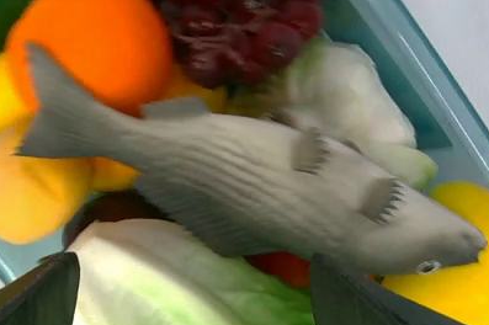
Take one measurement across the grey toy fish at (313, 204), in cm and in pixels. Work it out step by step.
Real size ≈ 20.0 cm
Edge pixels: (33, 121), (478, 254)
Apparent size = √((478 - 33)² + (254 - 121)²) = 464 px
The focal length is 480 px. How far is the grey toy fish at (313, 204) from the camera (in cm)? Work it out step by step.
Distance from the camera = focal length · real size / apparent size = 480 · 20.0 / 464 = 20.7 cm
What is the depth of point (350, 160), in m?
0.200
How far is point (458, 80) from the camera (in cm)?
31.0
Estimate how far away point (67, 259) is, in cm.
13.9
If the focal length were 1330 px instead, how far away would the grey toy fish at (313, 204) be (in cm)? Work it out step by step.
Distance from the camera = focal length · real size / apparent size = 1330 · 20.0 / 464 = 57.3 cm
